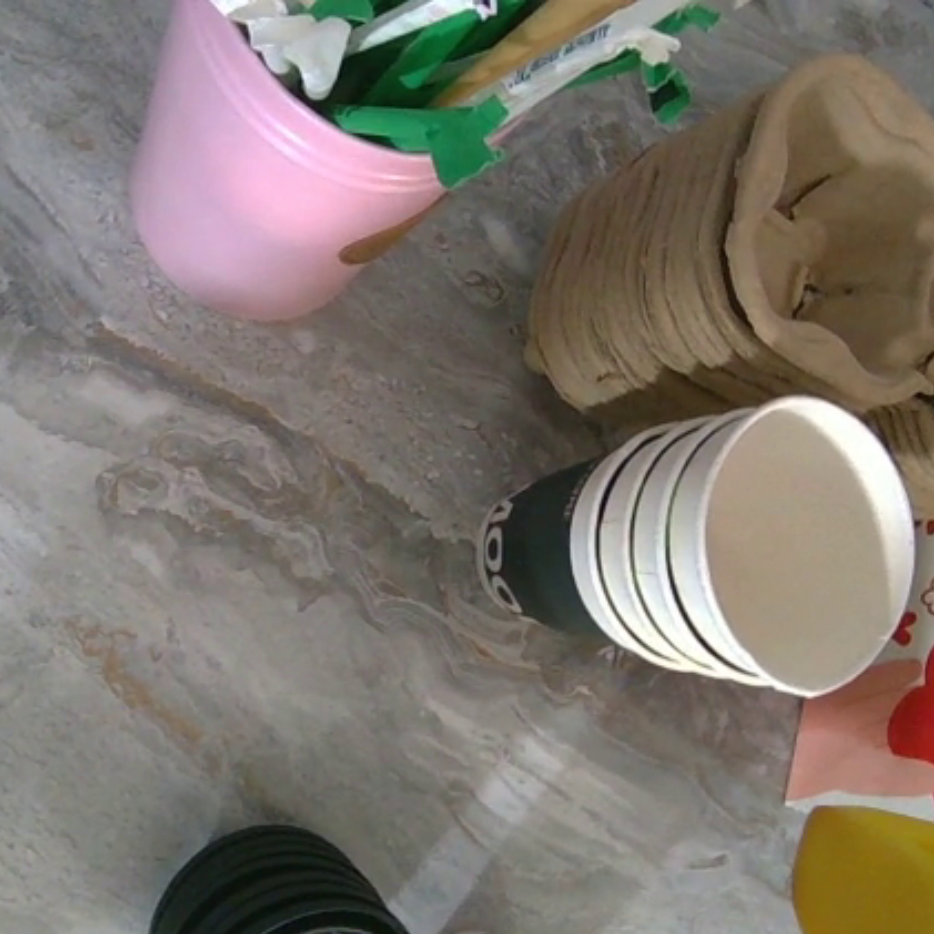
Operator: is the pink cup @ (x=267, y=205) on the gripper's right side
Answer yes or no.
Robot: No
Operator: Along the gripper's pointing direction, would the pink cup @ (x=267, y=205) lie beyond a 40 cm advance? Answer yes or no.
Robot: No
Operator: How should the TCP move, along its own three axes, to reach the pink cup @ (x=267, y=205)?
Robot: Left 2.8 cm / up 4.7 cm / forward 21.9 cm
